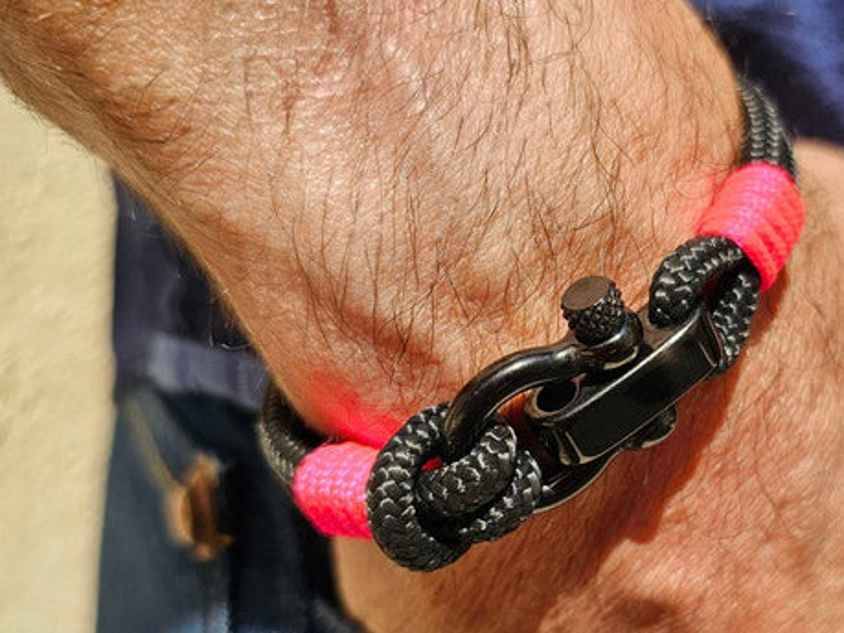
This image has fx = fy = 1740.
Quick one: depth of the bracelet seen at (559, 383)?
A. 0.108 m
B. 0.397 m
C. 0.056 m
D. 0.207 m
D

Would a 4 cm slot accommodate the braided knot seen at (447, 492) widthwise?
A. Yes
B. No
A

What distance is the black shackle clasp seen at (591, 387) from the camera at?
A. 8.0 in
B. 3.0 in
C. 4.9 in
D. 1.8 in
A

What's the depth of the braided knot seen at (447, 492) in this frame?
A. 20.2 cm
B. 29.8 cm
A

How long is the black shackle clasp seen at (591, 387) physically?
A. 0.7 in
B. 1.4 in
B

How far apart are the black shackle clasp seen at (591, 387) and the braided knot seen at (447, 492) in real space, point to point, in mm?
21 mm.

